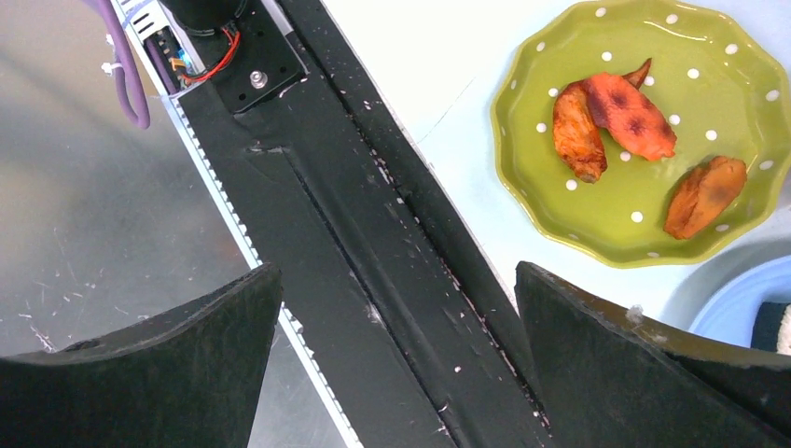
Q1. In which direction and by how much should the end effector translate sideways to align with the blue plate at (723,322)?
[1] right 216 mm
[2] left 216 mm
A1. 1

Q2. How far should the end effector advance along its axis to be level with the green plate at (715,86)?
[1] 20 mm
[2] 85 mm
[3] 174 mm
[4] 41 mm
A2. 3

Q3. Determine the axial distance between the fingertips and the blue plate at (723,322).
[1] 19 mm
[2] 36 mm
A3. 2

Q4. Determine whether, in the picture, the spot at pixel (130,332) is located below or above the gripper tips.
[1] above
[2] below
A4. 2

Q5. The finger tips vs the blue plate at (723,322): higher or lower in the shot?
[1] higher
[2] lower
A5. 1

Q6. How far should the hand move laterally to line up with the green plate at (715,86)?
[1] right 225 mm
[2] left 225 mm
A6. 1

